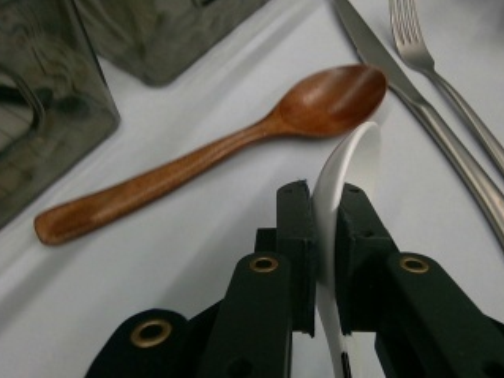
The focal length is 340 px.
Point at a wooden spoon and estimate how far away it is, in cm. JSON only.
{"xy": [212, 147], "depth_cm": 16.5}
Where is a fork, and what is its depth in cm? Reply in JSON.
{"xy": [485, 135], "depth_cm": 20.0}
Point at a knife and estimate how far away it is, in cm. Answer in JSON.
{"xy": [443, 133], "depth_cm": 19.5}
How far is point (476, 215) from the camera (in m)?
0.178
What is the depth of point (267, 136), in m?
0.174
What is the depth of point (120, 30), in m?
0.165
